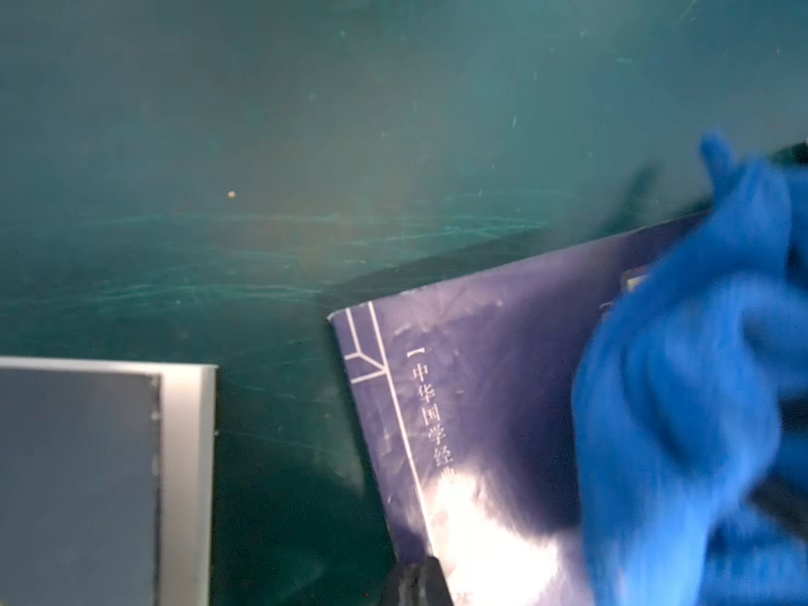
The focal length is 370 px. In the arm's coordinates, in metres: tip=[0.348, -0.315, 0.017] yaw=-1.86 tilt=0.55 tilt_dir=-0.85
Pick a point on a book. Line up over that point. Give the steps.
Book: pixel (493, 399)
Spot straight below the gripper: (419, 548)
Gap right in the image: about 0.020 m
Gap up in the image: about 0.035 m
Image right, in the arm's axes = (cos(yaw), sin(yaw)) = (cos(-1.86), sin(-1.86)) = (-0.285, -0.958)
Image up, in the arm's axes = (-sin(yaw), cos(yaw)) = (0.958, -0.285)
Move = gap right * image right + gap up * image up = 0.020 * (-0.285, -0.958) + 0.035 * (0.958, -0.285) = (0.028, -0.029) m
Target = tip + move = (0.348, -0.315) + (0.028, -0.029) = (0.376, -0.344) m
Distance to move = sqrt(0.028^2 + (-0.029)^2) = 0.040 m
Lined up before the move (within 0.02 m)? 0.040 >= 0.02, so no
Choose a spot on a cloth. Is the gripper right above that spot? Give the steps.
Cloth: pixel (721, 399)
Spot straight below the gripper: (419, 548)
Gap right in the image: about 0.054 m
Gap up in the image: about 0.038 m
Image right, in the arm's axes = (cos(yaw), sin(yaw)) = (cos(-1.86), sin(-1.86)) = (-0.285, -0.958)
Image up, in the arm's axes = (-sin(yaw), cos(yaw)) = (0.958, -0.285)
Move = gap right * image right + gap up * image up = 0.054 * (-0.285, -0.958) + 0.038 * (0.958, -0.285) = (0.021, -0.063) m
Target = tip + move = (0.348, -0.315) + (0.021, -0.063) = (0.369, -0.378) m
Distance to move = sqrt(0.021^2 + (-0.063)^2) = 0.066 m
Lined up (within 0.02 m)? 0.066 >= 0.02, so no
